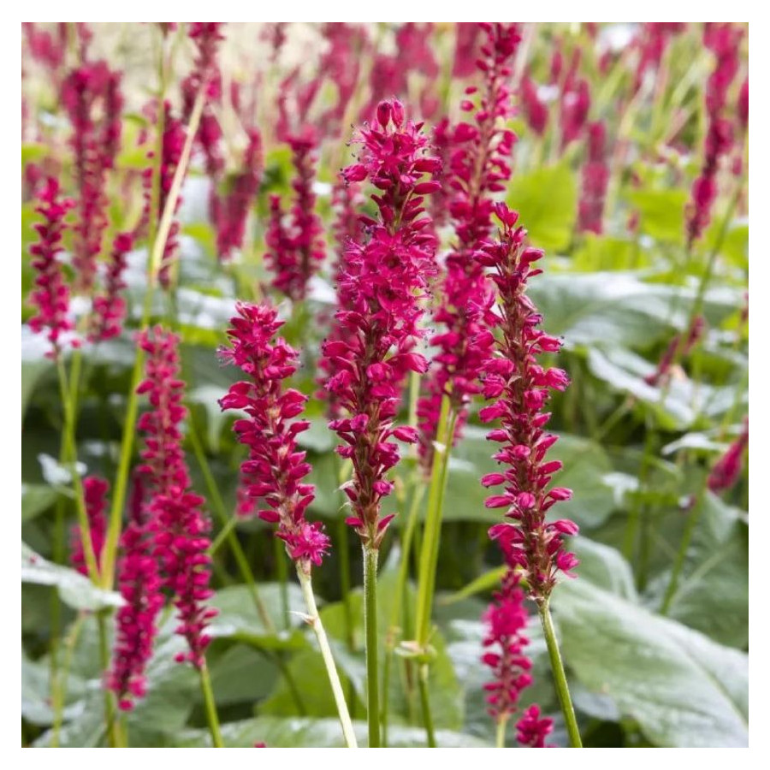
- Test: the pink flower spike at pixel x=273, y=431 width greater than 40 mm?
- no
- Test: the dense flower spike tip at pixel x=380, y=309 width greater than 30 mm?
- no
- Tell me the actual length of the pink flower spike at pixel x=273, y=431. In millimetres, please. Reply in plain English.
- That's around 65 mm.
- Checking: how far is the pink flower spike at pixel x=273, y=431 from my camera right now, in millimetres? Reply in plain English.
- Close to 360 mm.
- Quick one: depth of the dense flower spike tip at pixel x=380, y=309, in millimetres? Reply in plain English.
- Approximately 345 mm.
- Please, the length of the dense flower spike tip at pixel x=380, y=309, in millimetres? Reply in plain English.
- I'd put the dense flower spike tip at pixel x=380, y=309 at 100 mm.
